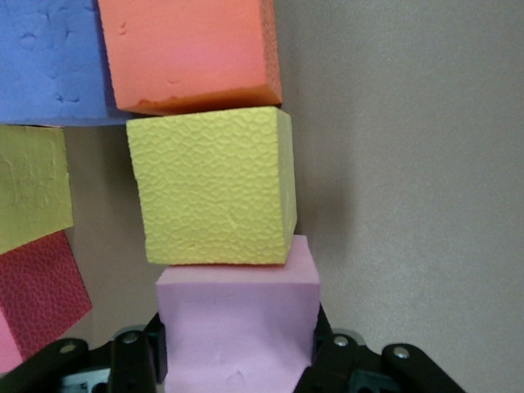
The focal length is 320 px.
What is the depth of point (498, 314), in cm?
17.3
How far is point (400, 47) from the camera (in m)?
0.157
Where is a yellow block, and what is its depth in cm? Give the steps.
Position in the image: (215, 175)
Opposite edges: (208, 112), (217, 263)
Apparent size = sqrt((217 - 208)^2 + (263 - 112)^2) = 151 px
Real size: about 5.9 cm
Distance = focal length * real size / apparent size = 320 * 5.9 / 151 = 12.5 cm
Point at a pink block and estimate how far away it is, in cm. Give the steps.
Position in the image: (241, 322)
Opposite edges: (164, 324), (317, 312)
Apparent size = sqrt((317 - 164)^2 + (324 - 312)^2) = 153 px
Real size: about 6.3 cm
Distance = focal length * real size / apparent size = 320 * 6.3 / 153 = 13.2 cm
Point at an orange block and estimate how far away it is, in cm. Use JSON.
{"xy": [184, 56], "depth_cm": 11.6}
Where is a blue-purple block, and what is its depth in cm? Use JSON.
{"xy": [55, 82], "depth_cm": 12.9}
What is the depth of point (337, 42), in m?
0.161
